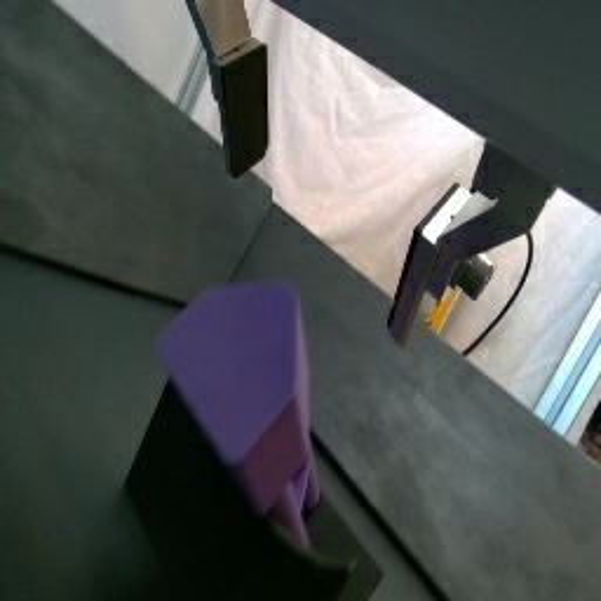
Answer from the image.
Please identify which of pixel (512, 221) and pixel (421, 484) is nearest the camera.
Pixel (512, 221)

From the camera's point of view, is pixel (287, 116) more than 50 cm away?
Yes

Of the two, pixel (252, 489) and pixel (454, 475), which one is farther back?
Pixel (454, 475)

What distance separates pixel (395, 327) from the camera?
13.0 cm

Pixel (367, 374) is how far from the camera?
44.2 cm

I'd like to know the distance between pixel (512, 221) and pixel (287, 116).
75.5 cm

